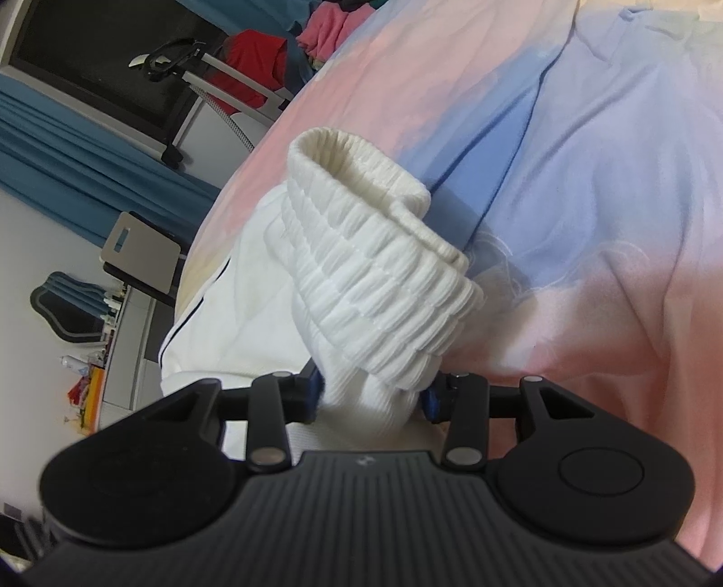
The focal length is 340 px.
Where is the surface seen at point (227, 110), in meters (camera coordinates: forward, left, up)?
(1.121, 0.554, 0.685)

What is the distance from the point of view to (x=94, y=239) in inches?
65.50

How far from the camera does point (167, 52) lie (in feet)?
2.56

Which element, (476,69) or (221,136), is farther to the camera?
(221,136)

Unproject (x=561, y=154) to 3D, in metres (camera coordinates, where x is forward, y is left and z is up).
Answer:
(0.146, -0.102, 0.068)

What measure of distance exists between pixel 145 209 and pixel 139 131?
0.47 m

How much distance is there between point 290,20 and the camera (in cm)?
104.9

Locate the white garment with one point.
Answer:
(253,289)

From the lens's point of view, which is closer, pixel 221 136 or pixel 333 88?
pixel 333 88

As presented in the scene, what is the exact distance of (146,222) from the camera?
131.7cm

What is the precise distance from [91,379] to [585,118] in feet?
5.38

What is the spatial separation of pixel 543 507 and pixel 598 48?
25.5cm

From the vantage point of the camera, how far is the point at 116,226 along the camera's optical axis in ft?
3.81

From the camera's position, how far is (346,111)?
35.8 centimetres

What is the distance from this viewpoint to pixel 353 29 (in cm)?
89.1

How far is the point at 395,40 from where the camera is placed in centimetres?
33.6

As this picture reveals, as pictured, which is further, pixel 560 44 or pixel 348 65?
pixel 348 65

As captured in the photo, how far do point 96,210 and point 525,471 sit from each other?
2.31 metres
